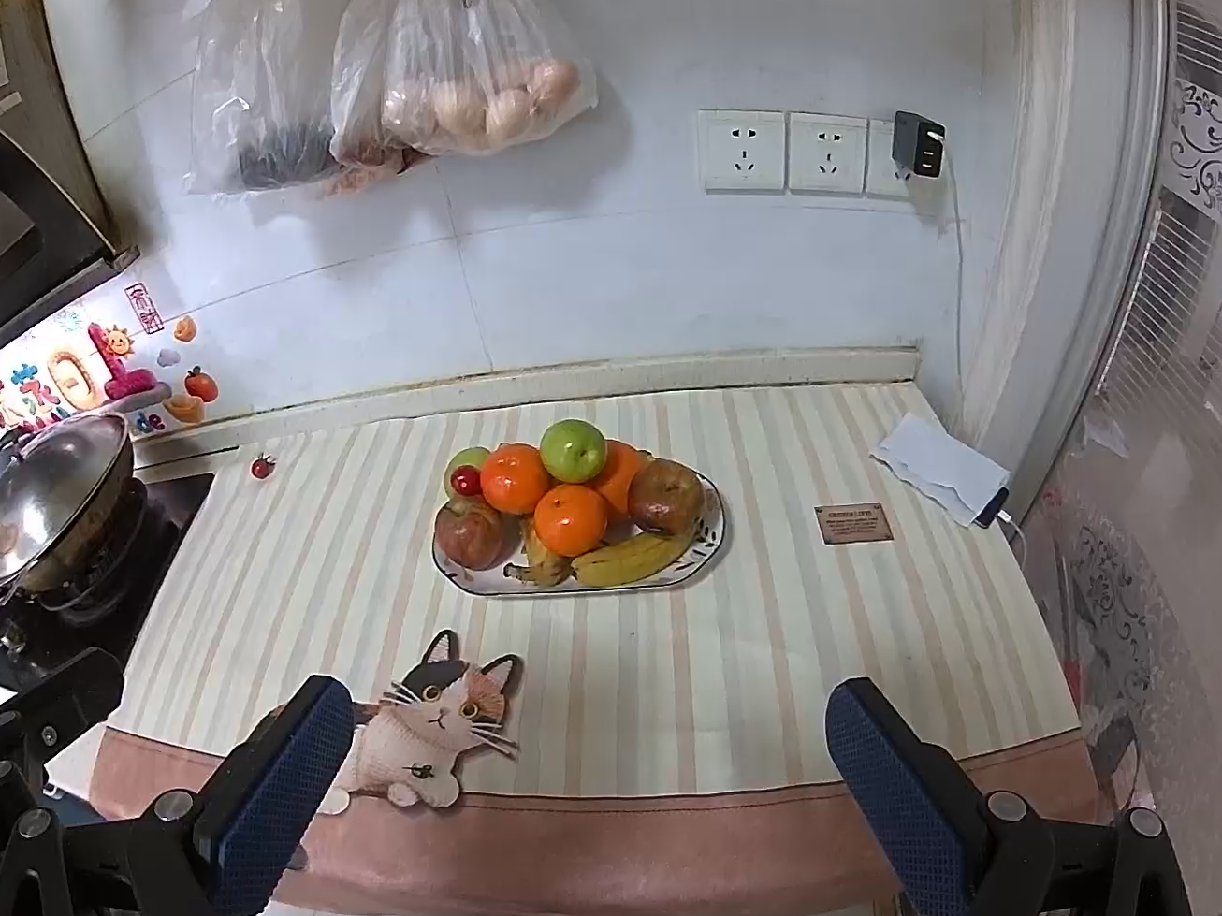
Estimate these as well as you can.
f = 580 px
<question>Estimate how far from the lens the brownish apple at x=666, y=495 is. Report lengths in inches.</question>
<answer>18.2 inches.</answer>
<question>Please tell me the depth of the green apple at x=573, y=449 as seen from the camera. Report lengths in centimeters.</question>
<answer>46.8 centimeters.</answer>
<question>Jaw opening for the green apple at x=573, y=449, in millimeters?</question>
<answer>56 millimeters.</answer>
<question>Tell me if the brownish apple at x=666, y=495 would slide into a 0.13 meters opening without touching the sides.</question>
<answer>Yes.</answer>
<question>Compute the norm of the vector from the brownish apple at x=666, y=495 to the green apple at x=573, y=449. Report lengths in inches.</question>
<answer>3.3 inches.</answer>
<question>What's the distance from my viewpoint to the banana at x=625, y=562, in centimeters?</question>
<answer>48.3 centimeters.</answer>
